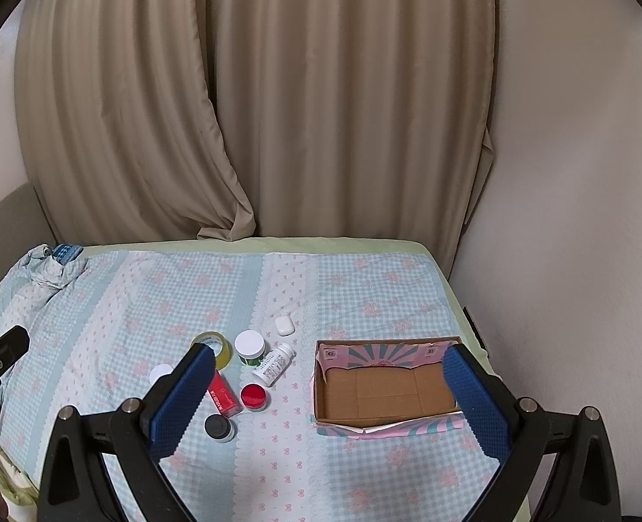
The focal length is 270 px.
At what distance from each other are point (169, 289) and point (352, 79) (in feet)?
2.873

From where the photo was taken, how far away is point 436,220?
98.7 centimetres

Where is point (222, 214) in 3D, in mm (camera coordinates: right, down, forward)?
(-362, -172, 929)

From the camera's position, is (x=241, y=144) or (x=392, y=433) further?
(x=241, y=144)

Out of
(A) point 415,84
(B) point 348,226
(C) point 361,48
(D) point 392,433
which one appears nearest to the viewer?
(D) point 392,433

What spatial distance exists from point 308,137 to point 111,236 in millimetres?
995

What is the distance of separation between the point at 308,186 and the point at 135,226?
29.31 inches

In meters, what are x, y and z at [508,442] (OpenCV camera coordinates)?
(0.055, 0.053, 0.050)

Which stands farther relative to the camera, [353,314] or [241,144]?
[241,144]

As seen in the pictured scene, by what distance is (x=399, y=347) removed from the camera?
51.7cm

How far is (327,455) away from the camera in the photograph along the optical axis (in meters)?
0.410

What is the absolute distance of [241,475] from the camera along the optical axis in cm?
36.5

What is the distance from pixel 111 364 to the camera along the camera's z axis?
0.510 metres

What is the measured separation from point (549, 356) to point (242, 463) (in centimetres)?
76.7

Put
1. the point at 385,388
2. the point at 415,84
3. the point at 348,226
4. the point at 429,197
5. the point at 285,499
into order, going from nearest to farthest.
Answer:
the point at 285,499, the point at 385,388, the point at 415,84, the point at 429,197, the point at 348,226

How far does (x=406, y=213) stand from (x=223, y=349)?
2.739 feet

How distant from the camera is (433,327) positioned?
0.649 meters

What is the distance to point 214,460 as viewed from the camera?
383 mm

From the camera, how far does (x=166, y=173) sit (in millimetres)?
825

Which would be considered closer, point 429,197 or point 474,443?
point 474,443

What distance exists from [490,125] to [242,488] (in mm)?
1207

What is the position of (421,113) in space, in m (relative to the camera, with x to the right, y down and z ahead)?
(0.337, -0.501, 0.763)

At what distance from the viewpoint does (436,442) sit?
40.9 centimetres
